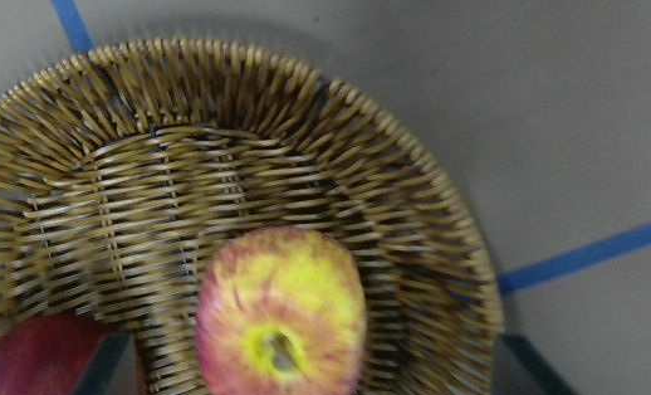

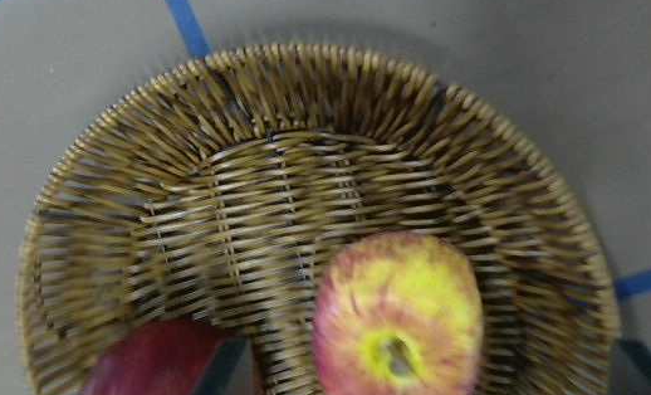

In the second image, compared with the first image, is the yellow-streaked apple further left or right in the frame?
right

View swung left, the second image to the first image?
no

